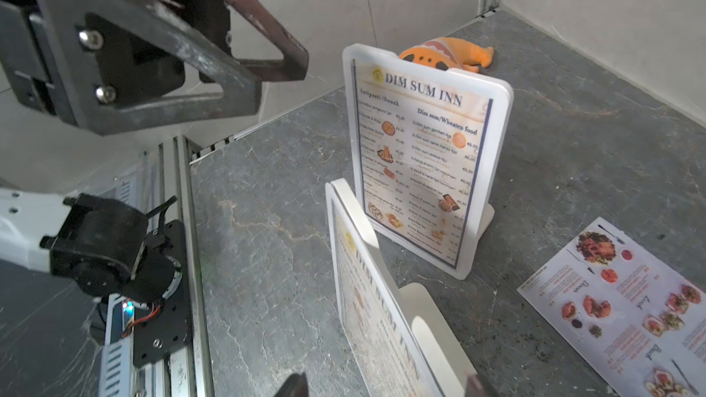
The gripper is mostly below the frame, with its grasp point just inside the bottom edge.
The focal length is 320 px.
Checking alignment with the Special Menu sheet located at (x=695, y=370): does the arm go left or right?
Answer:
Going by the photo, right.
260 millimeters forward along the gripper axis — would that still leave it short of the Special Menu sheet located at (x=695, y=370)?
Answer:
no
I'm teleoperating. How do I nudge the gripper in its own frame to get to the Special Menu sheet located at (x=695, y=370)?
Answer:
Move 282 millimeters right, 171 millimeters down and 140 millimeters forward.
